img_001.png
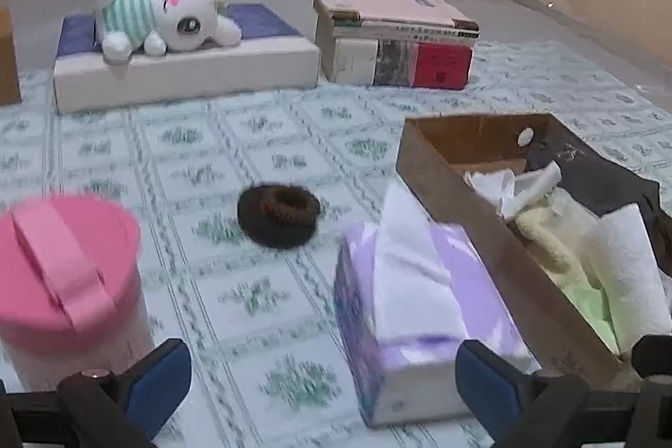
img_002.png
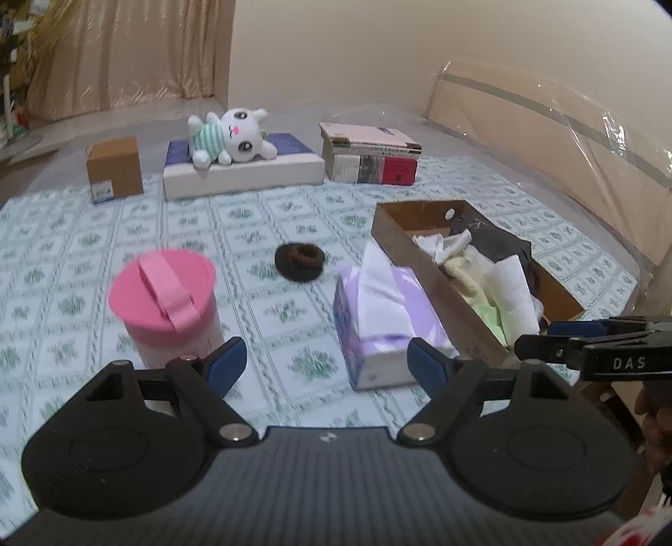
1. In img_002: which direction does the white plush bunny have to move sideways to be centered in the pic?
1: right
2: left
1
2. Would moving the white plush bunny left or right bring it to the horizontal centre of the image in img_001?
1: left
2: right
2
